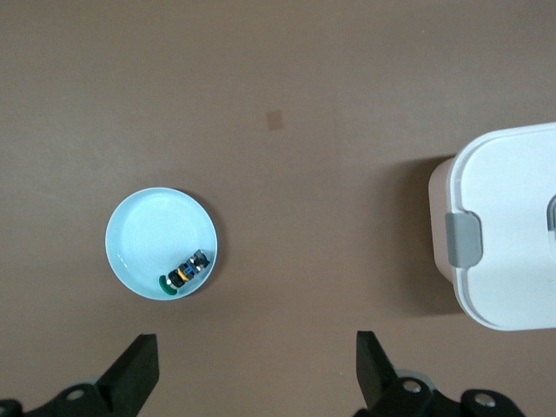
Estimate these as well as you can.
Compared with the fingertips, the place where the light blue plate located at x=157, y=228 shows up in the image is higher.
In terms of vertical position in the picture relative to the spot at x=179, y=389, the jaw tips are further up.
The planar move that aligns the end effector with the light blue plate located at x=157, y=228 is 0.195m to the left and 0.001m up.
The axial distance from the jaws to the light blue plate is 0.395m.
